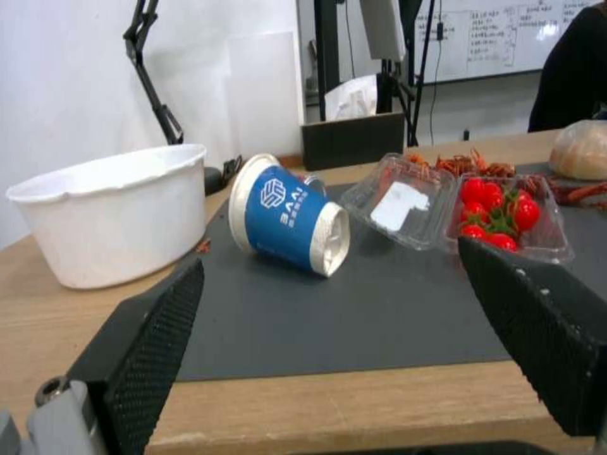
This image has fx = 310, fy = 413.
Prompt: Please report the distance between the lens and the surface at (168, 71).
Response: 75.2 centimeters.

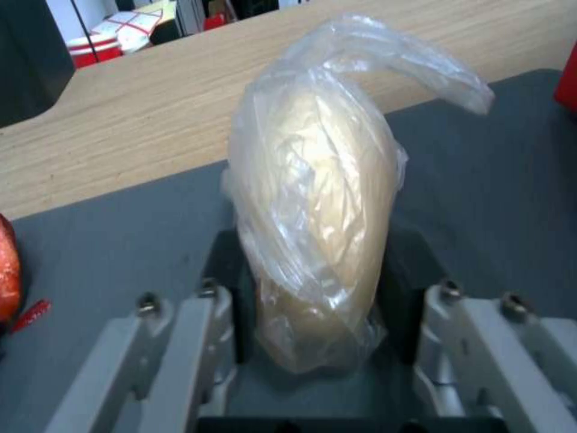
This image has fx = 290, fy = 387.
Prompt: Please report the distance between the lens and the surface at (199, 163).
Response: 21.5 centimeters.

